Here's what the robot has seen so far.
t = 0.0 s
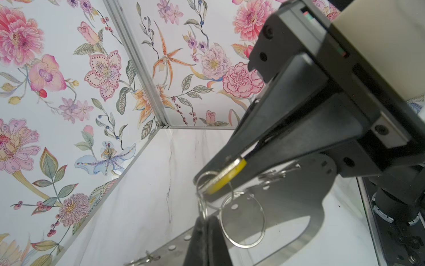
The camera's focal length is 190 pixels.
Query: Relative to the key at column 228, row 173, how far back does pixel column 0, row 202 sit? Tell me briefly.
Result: By about 37.1 centimeters.
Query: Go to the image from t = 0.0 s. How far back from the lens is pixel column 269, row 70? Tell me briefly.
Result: I'd estimate 13.0 centimeters.
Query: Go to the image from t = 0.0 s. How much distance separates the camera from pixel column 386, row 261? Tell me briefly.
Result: Depth: 36.6 centimeters.
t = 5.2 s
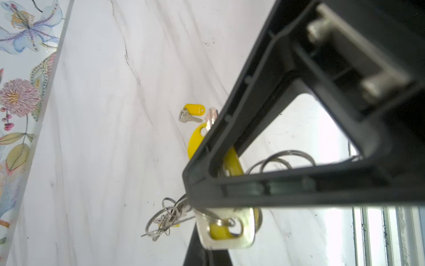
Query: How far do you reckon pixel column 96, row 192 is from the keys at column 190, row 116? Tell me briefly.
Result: They're about 26.3 centimeters apart.
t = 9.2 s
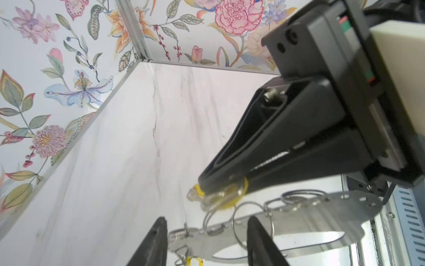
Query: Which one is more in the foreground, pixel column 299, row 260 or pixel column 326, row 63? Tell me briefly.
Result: It's pixel column 326, row 63.
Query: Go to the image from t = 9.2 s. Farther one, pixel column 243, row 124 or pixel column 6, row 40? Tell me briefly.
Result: Pixel column 6, row 40 is the more distant one.
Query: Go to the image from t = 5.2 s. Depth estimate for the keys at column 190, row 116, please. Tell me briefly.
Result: 41.3 centimeters or so.
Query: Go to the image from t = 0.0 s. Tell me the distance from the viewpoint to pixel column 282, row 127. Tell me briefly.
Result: Looks like 9.7 centimeters.
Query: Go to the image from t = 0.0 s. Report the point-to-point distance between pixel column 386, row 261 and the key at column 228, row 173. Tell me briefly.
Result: Around 45.4 centimeters.
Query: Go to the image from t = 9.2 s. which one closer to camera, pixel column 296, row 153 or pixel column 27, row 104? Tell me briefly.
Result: I'd say pixel column 296, row 153.
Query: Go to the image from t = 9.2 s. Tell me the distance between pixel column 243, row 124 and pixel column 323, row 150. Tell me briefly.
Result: It comes to 5.1 centimeters.
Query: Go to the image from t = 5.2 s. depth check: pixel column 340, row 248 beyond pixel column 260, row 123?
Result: yes
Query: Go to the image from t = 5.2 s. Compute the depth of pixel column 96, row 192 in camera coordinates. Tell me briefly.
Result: It's roughly 43.1 centimeters from the lens.
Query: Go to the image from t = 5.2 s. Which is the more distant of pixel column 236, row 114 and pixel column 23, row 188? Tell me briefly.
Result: pixel column 23, row 188
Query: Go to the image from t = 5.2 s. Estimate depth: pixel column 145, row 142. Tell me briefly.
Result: That's 42.7 centimeters.
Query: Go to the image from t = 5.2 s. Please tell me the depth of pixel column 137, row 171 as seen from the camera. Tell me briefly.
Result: About 41.9 centimeters from the camera.
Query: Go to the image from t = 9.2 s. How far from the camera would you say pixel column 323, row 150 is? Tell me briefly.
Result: Roughly 9.2 centimeters.
